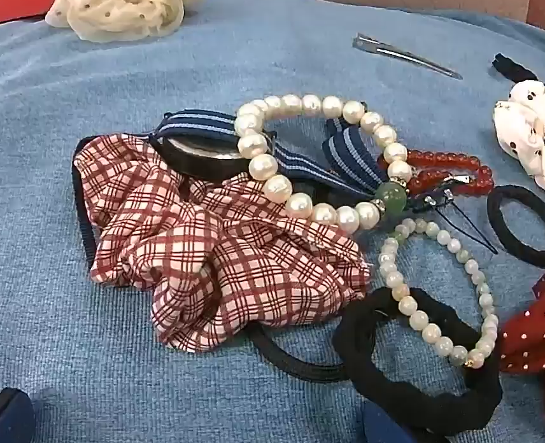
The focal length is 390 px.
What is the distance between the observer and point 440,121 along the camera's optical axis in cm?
21.0

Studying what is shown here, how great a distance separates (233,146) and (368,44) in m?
0.196

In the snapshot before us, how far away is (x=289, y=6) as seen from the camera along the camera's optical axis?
33.4cm

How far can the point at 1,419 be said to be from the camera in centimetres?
6.8

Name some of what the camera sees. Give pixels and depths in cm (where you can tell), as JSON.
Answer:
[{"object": "navy striped ribbon bow", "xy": [344, 153], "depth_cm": 14.7}, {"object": "sheer cream scrunchie", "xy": [127, 6], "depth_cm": 24.4}, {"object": "thin black elastic ring", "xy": [525, 226]}, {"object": "crumpled red-and-white plaid scrunchie", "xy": [223, 261], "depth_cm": 10.7}, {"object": "red bead bracelet", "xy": [445, 168]}, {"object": "thick black fabric hair tie", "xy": [420, 369]}]

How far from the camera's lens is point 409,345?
0.384ft

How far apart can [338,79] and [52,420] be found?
0.716 ft

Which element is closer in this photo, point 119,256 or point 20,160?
point 119,256

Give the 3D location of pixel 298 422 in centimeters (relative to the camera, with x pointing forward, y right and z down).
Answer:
(9.7, 0.9, 5.4)

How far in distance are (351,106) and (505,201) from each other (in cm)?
9.3

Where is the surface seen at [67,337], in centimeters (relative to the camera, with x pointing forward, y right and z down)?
(10.3, -6.1, 3.4)

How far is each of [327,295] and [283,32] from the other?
226 mm

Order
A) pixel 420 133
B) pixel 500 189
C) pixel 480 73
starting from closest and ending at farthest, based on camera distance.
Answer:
pixel 500 189 → pixel 420 133 → pixel 480 73

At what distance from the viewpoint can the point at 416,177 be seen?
16.3cm

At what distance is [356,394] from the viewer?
10.4 centimetres

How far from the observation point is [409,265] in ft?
0.456

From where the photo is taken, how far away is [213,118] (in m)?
0.140

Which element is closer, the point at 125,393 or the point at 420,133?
the point at 125,393
